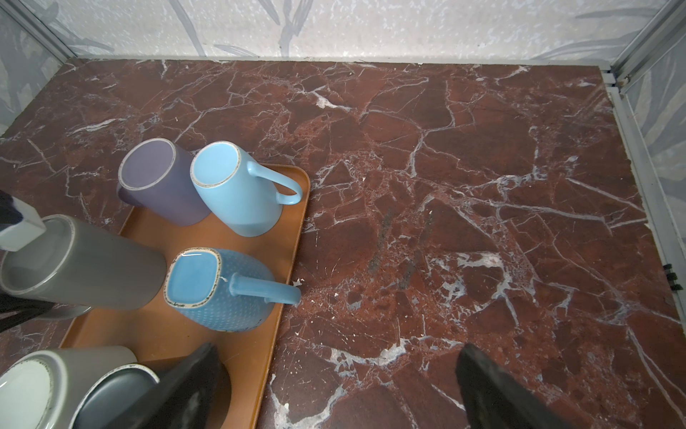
> Is pixel column 440, row 115 in excess of 70 cm from the lens? Return a boolean.
false
> How far off is pixel column 532, row 278 from whoever took this picture? In cm, please. Reply in plain English.
The z-distance from the camera to pixel column 532, row 278 is 27.6 cm.
> Taking 70 cm as the threshold, is pixel column 295, row 312 beyond it from the camera? Return a boolean.
false
